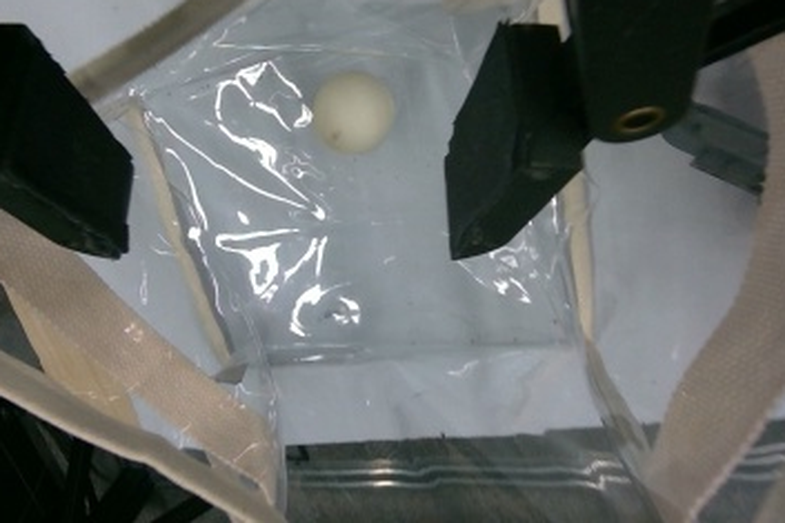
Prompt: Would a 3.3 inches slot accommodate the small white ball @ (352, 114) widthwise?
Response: yes

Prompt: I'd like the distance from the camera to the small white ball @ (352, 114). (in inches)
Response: 10.7 inches

